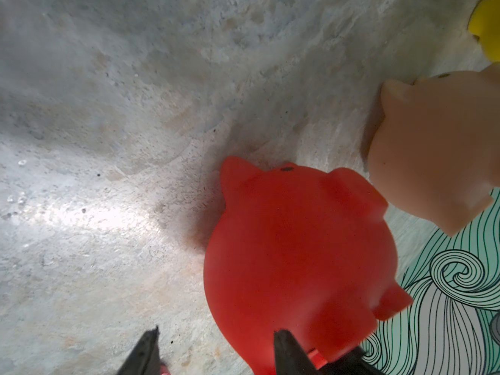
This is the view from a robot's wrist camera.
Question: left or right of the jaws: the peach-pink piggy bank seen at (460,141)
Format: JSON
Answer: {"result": "right"}

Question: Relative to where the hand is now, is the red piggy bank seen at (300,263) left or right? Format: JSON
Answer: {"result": "right"}

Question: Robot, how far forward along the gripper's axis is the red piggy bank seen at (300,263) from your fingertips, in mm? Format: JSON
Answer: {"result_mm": 30}

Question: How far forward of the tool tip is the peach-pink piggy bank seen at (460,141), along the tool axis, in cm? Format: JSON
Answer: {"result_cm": 11.6}

